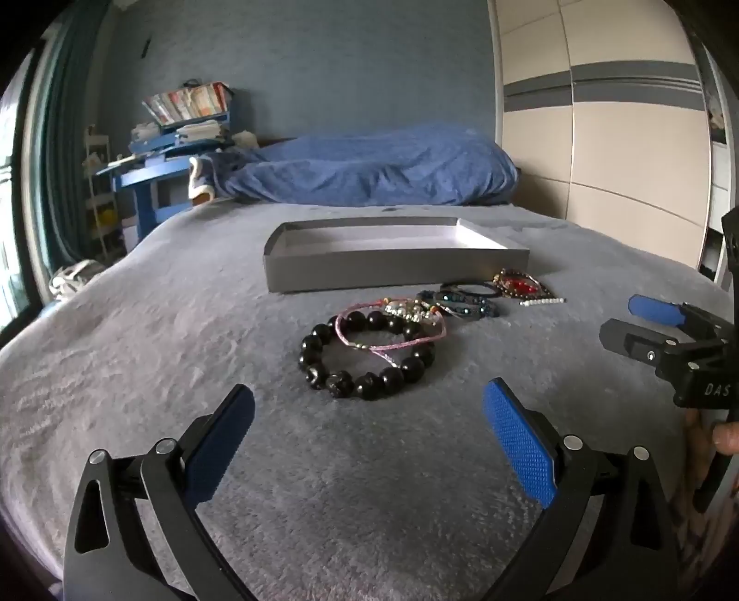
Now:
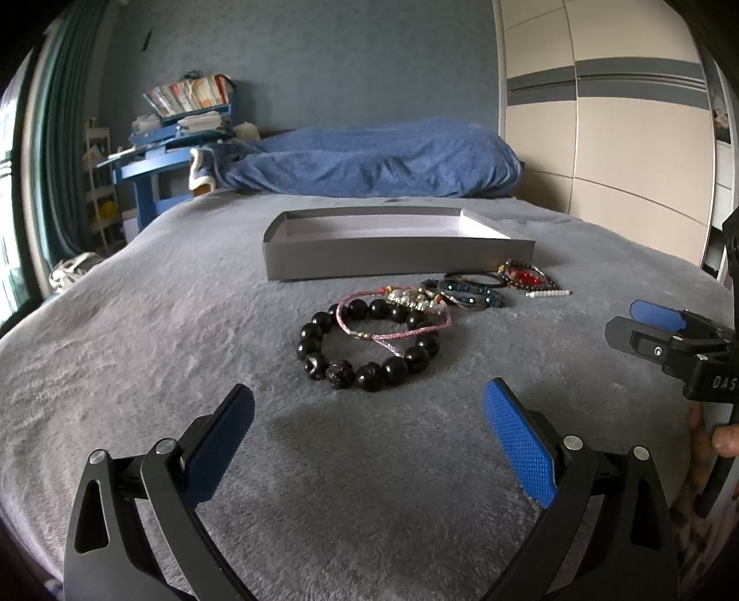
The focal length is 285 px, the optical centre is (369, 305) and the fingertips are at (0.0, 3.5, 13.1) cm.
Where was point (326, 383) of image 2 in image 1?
[326, 392]
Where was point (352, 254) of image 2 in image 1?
[350, 265]
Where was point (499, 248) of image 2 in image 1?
[494, 257]
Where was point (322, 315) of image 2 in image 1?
[321, 327]
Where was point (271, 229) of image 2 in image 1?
[271, 241]
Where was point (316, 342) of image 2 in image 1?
[316, 353]
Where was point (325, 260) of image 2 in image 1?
[324, 272]
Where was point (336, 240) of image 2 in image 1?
[335, 253]
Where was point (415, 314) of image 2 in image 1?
[411, 325]
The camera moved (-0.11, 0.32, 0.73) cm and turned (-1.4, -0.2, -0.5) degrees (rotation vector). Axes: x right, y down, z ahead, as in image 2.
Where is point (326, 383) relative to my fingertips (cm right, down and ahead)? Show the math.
Match in image 1: (326, 392)
Lens distortion: small
Corrected for the turn = (326, 392) rotated by (1.4, 0.2, 0.5) degrees = (327, 384)
Disparity in x = 327 - 326 = 1 px, too small to triangulate
Depth by eye ≈ 14.0 cm
Right of the camera = (x - centre x) × depth / focal length = (326 - 369) × 14.0 / 285 = -2.1 cm
Down from the camera = (y - centre y) × depth / focal length = (383 - 305) × 14.0 / 285 = 3.8 cm
Offset = (right, down, depth) - fingertips = (-2.1, 3.8, 14.0) - (0.0, 3.5, 13.1) = (-2.1, 0.3, 0.9) cm
Between the fingers? maybe
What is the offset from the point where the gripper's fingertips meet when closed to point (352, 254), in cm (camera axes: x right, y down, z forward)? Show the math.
Match in image 1: (350, 265)
Lens distortion: small
Corrected for the turn = (350, 265) rotated by (1.4, 0.2, 0.5) degrees = (351, 258)
Disparity in y = 258 - 254 = 4 px, too small to triangulate
Depth by eye ≈ 25.0 cm
Right of the camera ≈ -1.6 cm
Down from the camera ≈ -4.6 cm
Offset = (right, down, depth) - fingertips = (-1.6, -4.6, 25.0) - (0.0, 3.5, 13.1) = (-1.6, -8.1, 11.9) cm
Between the fingers? no
